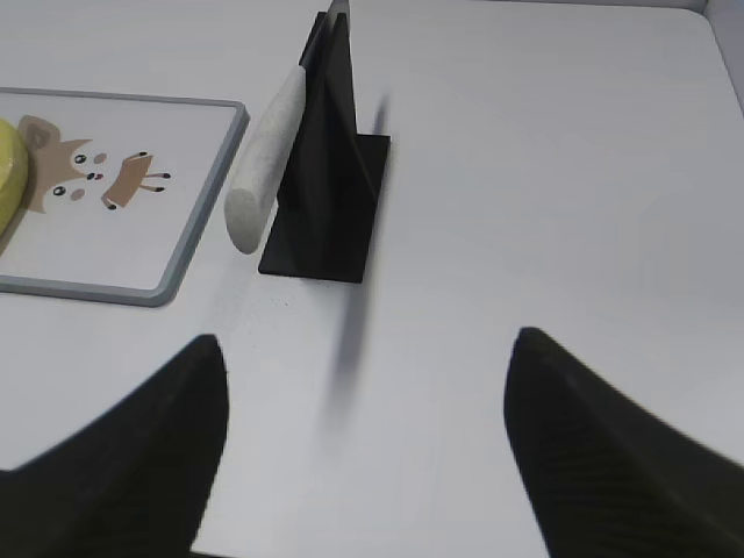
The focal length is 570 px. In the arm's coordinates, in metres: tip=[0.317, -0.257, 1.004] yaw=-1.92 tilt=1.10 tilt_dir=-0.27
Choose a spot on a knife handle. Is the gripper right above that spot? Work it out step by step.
Knife handle: pixel (262, 163)
Where the gripper would land: below the picture
Offset right in the picture ≈ -0.062 m
Offset up in the picture ≈ 0.159 m
Picture right, in the arm's axes = (cos(yaw), sin(yaw)) = (cos(-1.92), sin(-1.92)) = (-0.342, -0.940)
Picture up, in the arm's axes = (-sin(yaw), cos(yaw)) = (0.940, -0.342)
Move = offset right * picture right + offset up * picture up = -0.062 * (-0.342, -0.940) + 0.159 * (0.940, -0.342) = (0.171, 0.004) m
Goal = tip + move = (0.317, -0.257) + (0.171, 0.004) = (0.488, -0.253) m
Length of the move = sqrt(0.171^2 + 0.004^2) = 0.171 m
Lined up (within 0.02 m)? 0.171 >= 0.02, so no
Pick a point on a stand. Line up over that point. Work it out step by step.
Stand: pixel (330, 174)
Where the gripper would land: below the picture
Offset right in the picture ≈ -0.049 m
Offset up in the picture ≈ 0.250 m
Picture right, in the arm's axes = (cos(yaw), sin(yaw)) = (cos(-1.92), sin(-1.92)) = (-0.342, -0.940)
Picture up, in the arm's axes = (-sin(yaw), cos(yaw)) = (0.940, -0.342)
Move = offset right * picture right + offset up * picture up = -0.049 * (-0.342, -0.940) + 0.250 * (0.940, -0.342) = (0.252, -0.039) m
Goal = tip + move = (0.317, -0.257) + (0.252, -0.039) = (0.569, -0.296) m
Length of the move = sqrt(0.252^2 + (-0.039)^2) = 0.255 m
Lined up already (within 0.02 m)? 0.255 >= 0.02, so no
